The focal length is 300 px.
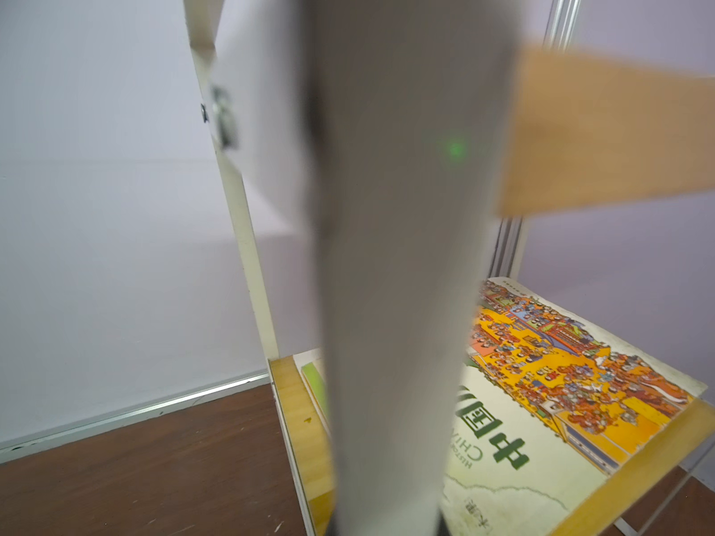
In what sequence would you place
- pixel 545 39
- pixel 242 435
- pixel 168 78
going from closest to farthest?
pixel 168 78
pixel 242 435
pixel 545 39

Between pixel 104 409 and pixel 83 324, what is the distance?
0.114m

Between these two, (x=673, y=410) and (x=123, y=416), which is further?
(x=123, y=416)

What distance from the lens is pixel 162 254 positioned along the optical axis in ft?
1.248

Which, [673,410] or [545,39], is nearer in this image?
[673,410]

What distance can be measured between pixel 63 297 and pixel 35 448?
17.0 cm

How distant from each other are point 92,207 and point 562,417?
44.9 centimetres

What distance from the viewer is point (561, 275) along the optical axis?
1.753 feet

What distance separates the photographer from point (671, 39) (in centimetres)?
34.3

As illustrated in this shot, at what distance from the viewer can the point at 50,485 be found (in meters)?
0.332

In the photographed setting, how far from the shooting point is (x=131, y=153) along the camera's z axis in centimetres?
33.0

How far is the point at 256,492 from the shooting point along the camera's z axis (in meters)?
0.311

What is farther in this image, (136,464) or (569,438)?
(136,464)

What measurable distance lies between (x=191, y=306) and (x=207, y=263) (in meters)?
0.061

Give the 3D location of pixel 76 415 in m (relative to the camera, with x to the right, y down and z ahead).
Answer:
(-0.355, 0.175, 0.404)

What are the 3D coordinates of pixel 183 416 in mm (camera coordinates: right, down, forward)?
(-217, 174, 392)

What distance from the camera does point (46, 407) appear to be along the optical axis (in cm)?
39.5

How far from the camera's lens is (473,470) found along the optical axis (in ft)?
0.399

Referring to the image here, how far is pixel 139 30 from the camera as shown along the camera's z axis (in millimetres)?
295

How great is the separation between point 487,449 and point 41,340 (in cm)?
48.3

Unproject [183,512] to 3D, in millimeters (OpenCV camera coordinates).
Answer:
(-166, 222, 301)

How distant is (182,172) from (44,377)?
11.31 inches

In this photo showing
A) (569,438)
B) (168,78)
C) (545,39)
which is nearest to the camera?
(569,438)
